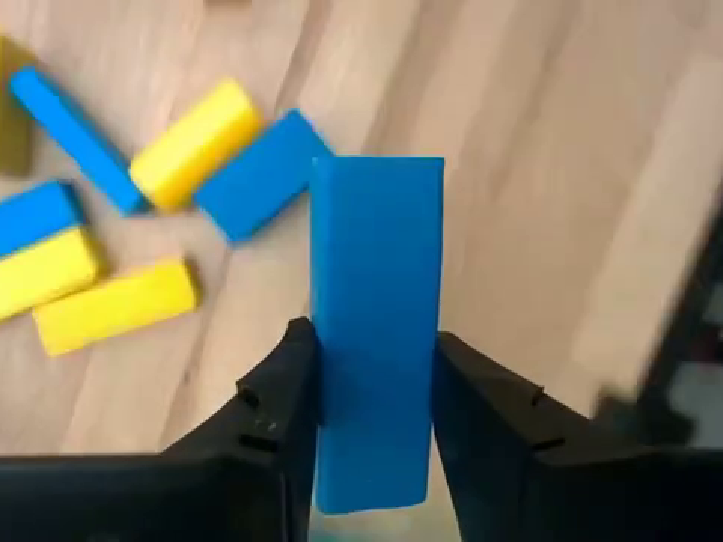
<question>which of the spot at pixel (65,148) and the spot at pixel (436,97) does the camera see from farther away</question>
<answer>the spot at pixel (436,97)</answer>
<question>How far away does the spot at pixel (536,240) sit from the point where this was shot?</question>
<answer>about 25.0 cm</answer>
<question>What distance is the spot at pixel (652,57) from the camera at?</question>
<answer>about 24.6 cm</answer>
<question>Please tell me the depth of the spot at pixel (576,392) as seen from the camera.</question>
<answer>about 26.2 cm</answer>
<question>Let me know the depth of the spot at pixel (579,328).</question>
<answer>about 25.8 cm</answer>
<question>I'd like the distance from the camera to the spot at pixel (199,341).</question>
<answer>about 23.9 cm</answer>
